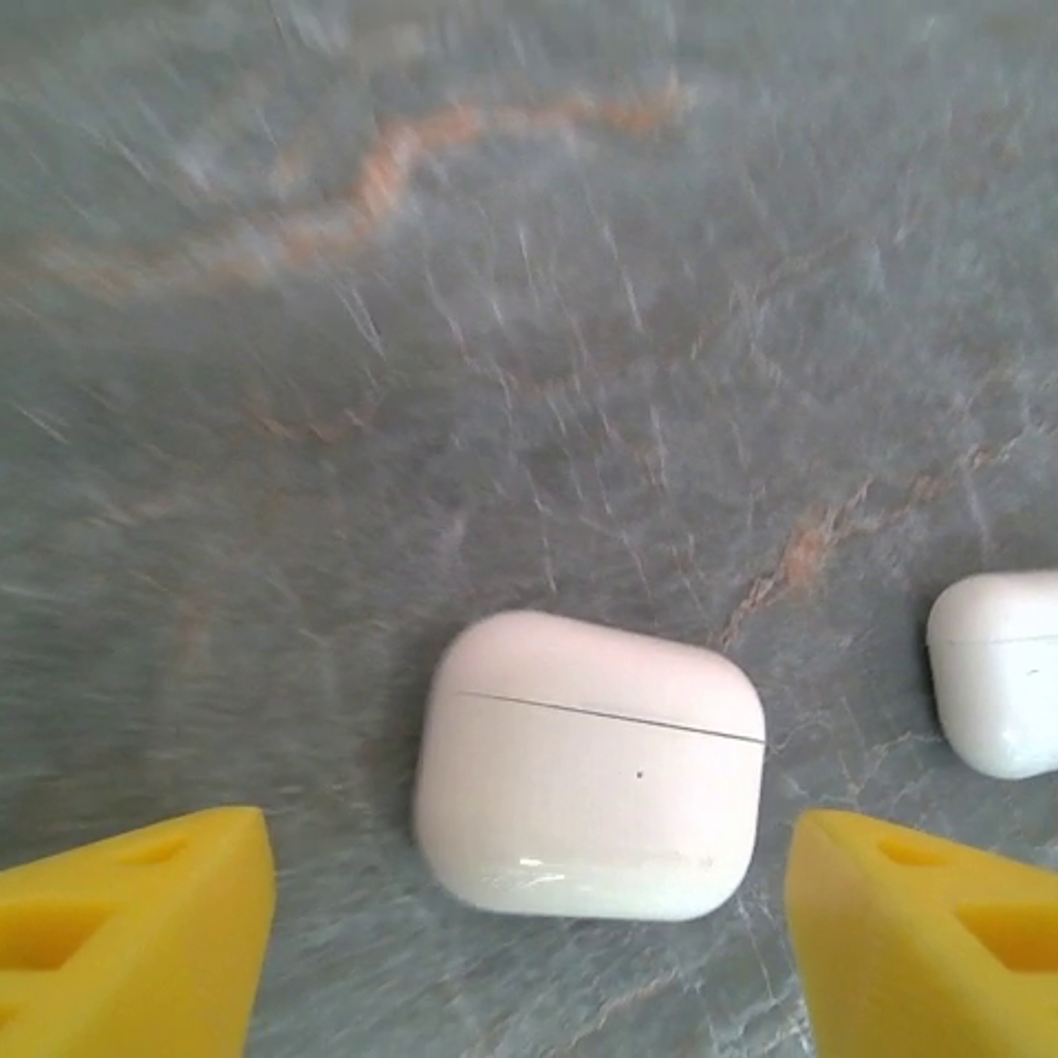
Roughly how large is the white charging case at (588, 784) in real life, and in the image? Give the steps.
Physical size ≈ 4.3 cm
Opposite edges: (574, 915), (605, 628)
Size in the image = sqrt((605 - 574)^2 + (915 - 628)^2) = 289 px
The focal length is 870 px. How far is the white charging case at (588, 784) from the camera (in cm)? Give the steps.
Distance from the camera = focal length * physical size / size in the image = 870 * 4.3 / 289 = 12.9 cm
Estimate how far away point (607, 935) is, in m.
0.148
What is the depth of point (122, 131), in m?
0.132
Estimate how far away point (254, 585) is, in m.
0.130
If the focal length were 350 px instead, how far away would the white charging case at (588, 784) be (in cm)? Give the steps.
Distance from the camera = focal length * physical size / size in the image = 350 * 4.3 / 289 = 5.2 cm
